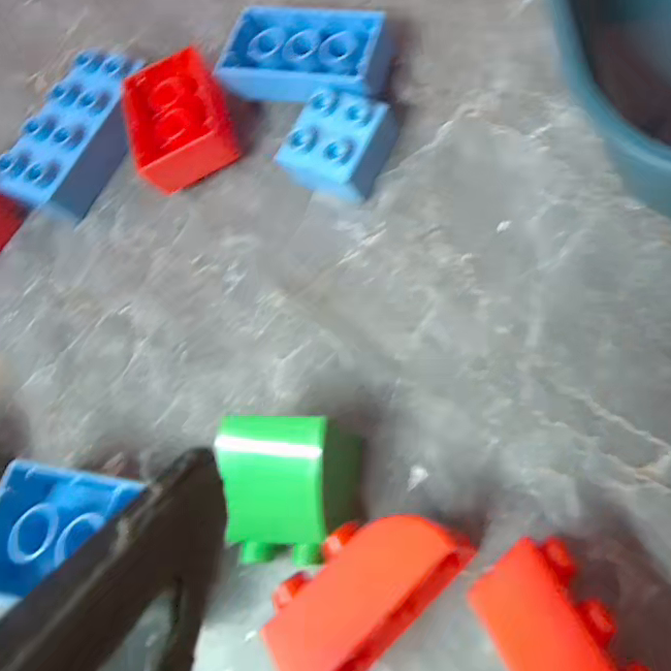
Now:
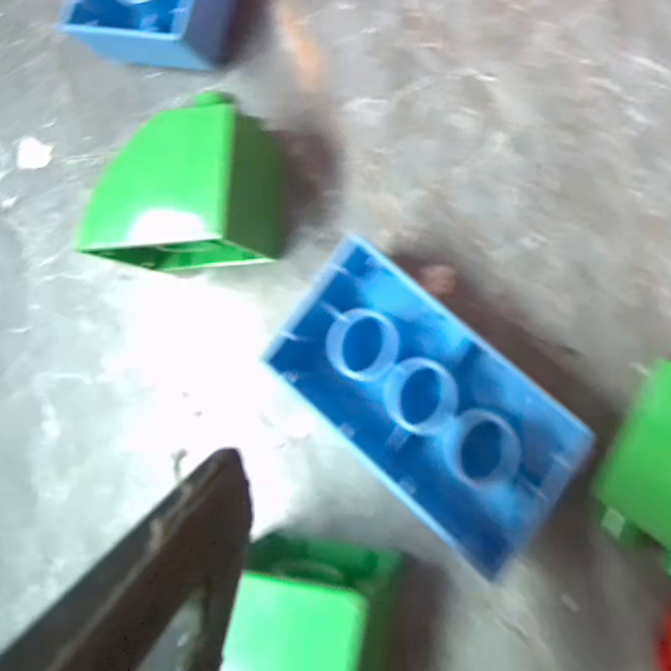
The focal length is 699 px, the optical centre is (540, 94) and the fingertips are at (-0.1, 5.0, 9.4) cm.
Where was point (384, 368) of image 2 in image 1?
[53, 538]
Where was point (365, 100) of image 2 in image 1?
[38, 372]
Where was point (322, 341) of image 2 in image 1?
[5, 548]
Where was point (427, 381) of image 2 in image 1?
[91, 531]
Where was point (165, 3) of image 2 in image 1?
out of view
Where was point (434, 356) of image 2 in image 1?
[89, 510]
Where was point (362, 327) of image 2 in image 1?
[30, 520]
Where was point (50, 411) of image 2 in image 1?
out of view
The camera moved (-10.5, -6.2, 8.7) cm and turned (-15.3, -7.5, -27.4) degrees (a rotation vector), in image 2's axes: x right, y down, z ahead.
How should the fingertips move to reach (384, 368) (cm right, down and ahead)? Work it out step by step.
In image 1: (53, 538)
Lens distortion: small
Corrected for the turn = (53, 538) rotated by (15.3, 7.5, 27.4) degrees = (123, 89)
Parallax in y = 89 − 368 = -279 px
Pixels from centre = 89 − 94 = -5 px
Depth = (focal length × move down − pixels from centre × move ahead) / parallax = (699 × (-6.2) − (-5) × 8.7) / (-279) = (-4333.8 − (-43.5)) / (-279) = -4290.3 / (-279) = 15.4 cm
Right of the camera ≈ -3.4 cm
Down from the camera ≈ 5.7 cm
From the fingertips = (right, down, depth) − fingertips = (-3.4, 5.7, 15.4) − (-0.1, 5.0, 9.4) = (-3.3, 0.7, 6.0) cm
Would the fingertips close on that exact spot? no
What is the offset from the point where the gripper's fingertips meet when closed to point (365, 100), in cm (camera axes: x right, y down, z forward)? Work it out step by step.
In image 1: (38, 372)
Lens distortion: small
Corrected for the turn = (38, 372) rotated by (15.3, 7.5, 27.4) degrees = (151, -45)
Parallax in x = 151 − 365 = -214 px
Pixels from centre = 151 − 540 = -389 px
Depth = (focal length × move right − pixels from centre × move ahead) / parallax = (699 × (-10.5) − (-389) × 8.7) / (-214) = (-7339.5 − (-3384.3)) / (-214) = -3955.2 / (-214) = 18.5 cm
Right of the camera = (x − centre x) × depth / focal length = (365 − 540) × 18.5 / 699 = -4.6 cm
Down from the camera = (y − centre y) × depth / focal length = (100 − 94) × 18.5 / 699 = 0.2 cm
From the fingertips = (right, down, depth) − fingertips = (-4.6, 0.2, 18.5) − (-0.1, 5.0, 9.4) = (-4.5, -4.8, 9.1) cm
Would the fingertips close on that exact spot? no
